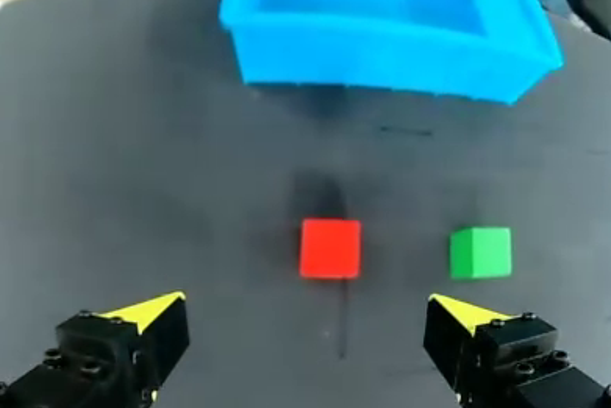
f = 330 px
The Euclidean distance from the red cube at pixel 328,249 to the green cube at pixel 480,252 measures 3.6 in.
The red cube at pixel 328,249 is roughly 1.3 in across.
